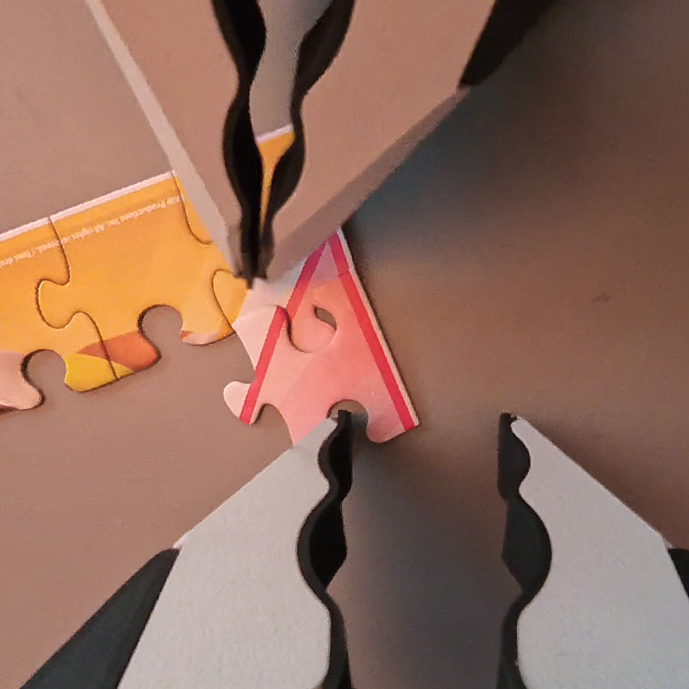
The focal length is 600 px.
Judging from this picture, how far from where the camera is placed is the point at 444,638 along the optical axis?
147 millimetres

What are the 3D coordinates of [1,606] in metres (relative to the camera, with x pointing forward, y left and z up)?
(0.165, 0.091, -0.073)

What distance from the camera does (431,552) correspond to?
0.489ft

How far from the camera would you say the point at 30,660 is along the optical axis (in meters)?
0.16

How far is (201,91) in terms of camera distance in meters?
0.11

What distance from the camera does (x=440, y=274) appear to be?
0.15 m

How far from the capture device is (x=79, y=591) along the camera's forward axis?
0.533ft

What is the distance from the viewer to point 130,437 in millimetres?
163

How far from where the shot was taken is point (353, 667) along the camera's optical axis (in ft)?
0.49

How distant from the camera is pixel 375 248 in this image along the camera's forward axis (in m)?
0.16
